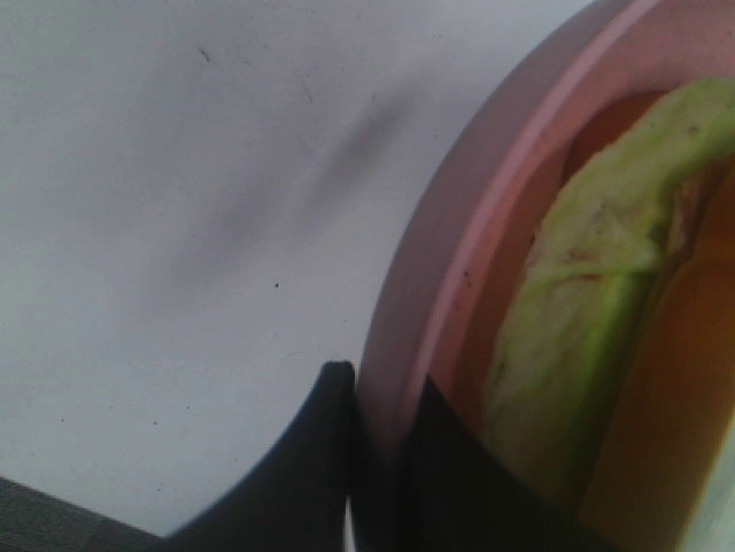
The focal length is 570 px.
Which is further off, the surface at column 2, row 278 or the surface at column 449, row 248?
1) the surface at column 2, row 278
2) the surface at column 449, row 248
1) the surface at column 2, row 278
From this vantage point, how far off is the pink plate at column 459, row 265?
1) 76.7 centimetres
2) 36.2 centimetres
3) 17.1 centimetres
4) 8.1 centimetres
4) 8.1 centimetres
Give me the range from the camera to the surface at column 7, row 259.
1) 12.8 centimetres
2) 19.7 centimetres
2) 19.7 centimetres
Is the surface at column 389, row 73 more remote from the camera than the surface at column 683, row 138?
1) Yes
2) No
1) Yes
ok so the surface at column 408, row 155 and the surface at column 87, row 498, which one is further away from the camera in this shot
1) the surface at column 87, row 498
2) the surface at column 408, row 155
2) the surface at column 408, row 155
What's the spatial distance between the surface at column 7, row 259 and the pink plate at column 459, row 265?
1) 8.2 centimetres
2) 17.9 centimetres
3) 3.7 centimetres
2) 17.9 centimetres
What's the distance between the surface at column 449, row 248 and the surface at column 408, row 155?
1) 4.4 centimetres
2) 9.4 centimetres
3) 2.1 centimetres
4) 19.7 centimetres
4) 19.7 centimetres
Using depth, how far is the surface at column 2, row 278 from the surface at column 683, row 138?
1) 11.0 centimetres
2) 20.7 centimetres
2) 20.7 centimetres
